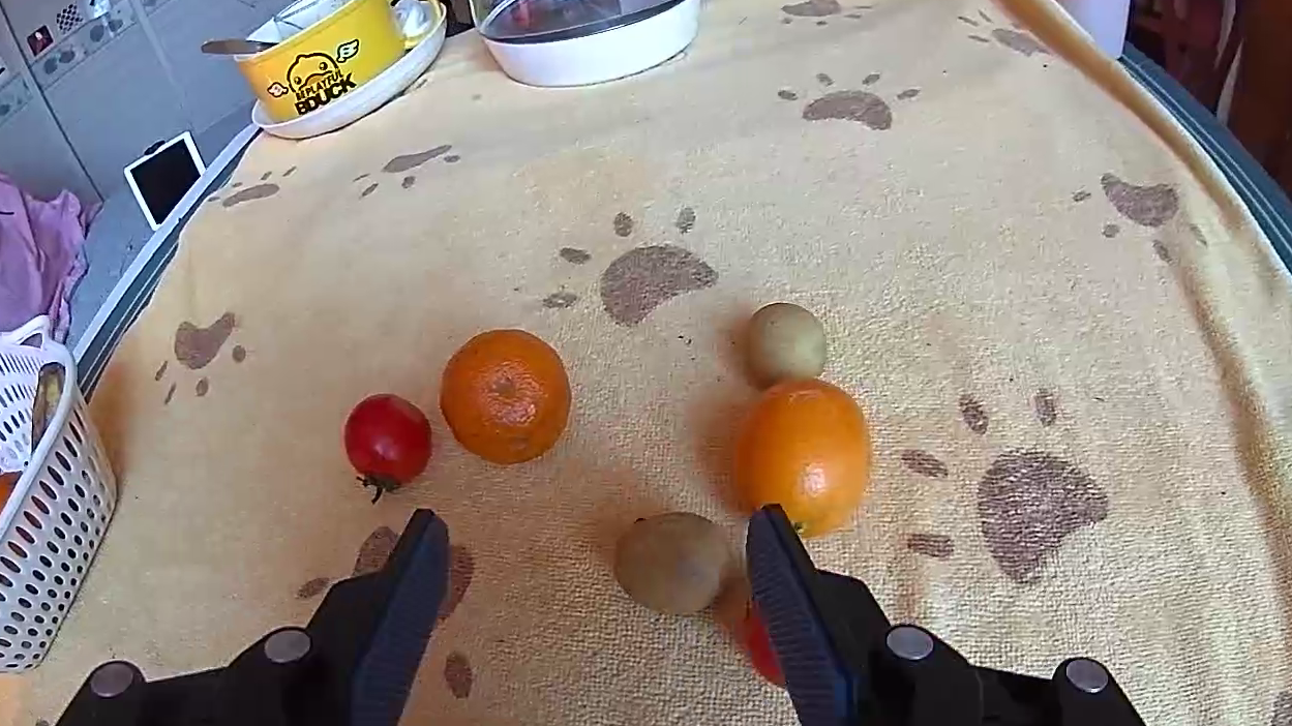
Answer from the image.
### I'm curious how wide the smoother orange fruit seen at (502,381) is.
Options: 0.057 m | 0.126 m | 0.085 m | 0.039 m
0.039 m

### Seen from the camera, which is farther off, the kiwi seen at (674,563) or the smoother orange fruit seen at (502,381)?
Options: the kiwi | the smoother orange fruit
the smoother orange fruit

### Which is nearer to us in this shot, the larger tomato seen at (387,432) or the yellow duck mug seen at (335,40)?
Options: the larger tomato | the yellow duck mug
the larger tomato

